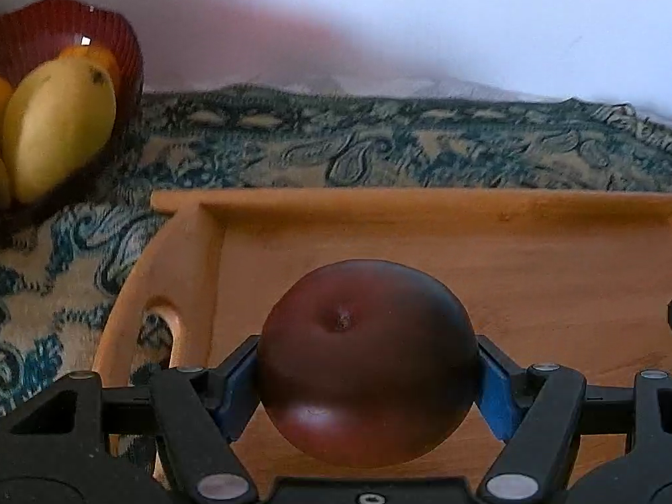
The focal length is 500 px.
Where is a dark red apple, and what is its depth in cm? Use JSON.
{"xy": [367, 349], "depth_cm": 11.4}
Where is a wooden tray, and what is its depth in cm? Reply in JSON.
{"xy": [573, 280], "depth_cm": 26.2}
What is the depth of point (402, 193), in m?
0.28
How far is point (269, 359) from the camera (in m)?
0.12
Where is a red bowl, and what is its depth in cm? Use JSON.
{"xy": [10, 44], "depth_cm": 32.2}
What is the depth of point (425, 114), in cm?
44.8
